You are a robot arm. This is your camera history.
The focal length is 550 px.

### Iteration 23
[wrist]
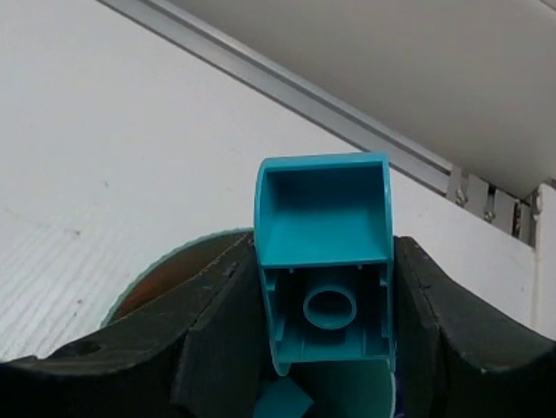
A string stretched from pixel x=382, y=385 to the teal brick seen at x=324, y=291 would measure 7.6cm.
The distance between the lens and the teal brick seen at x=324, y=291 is 14.1cm.
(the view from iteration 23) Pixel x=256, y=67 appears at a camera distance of 46.5cm.

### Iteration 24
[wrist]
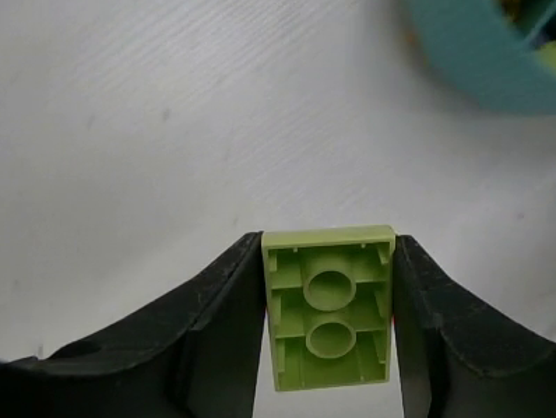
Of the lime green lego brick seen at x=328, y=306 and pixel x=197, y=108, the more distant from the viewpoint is pixel x=197, y=108.
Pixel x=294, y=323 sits 14.3cm from the camera.
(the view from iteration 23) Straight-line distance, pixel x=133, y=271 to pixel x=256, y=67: 22.3cm.
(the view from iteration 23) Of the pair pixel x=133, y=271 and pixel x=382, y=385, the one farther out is pixel x=133, y=271.
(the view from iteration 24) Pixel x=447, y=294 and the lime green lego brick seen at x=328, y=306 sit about 4.5cm from each other.
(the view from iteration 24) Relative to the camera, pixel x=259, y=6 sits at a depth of 28.4cm.
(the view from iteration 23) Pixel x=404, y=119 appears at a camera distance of 48.5cm.
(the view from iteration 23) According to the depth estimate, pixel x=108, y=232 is 32.4cm from the camera.
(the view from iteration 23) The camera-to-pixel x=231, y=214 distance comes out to 35.8cm.
